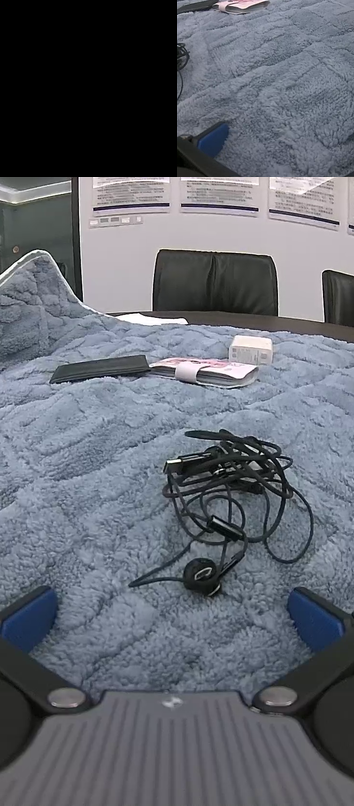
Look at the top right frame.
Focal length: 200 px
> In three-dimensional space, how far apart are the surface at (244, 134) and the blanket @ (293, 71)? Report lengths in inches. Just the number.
2.9
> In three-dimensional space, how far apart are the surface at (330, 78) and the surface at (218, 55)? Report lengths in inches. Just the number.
4.7
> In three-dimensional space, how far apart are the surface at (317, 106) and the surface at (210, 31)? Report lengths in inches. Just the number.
7.4
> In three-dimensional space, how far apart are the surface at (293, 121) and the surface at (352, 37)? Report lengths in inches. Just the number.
5.5
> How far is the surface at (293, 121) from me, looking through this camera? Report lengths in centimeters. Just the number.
13.5
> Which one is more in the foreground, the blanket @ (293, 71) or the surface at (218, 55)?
blanket @ (293, 71)
